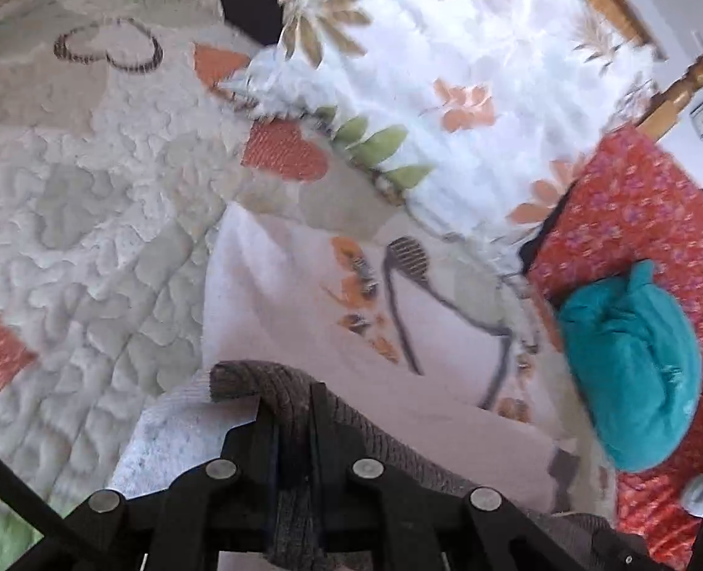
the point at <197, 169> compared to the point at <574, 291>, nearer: the point at <197, 169>
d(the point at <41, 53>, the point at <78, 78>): 2.1 inches
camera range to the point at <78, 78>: 8.1 inches
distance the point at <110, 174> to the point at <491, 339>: 14.7 inches
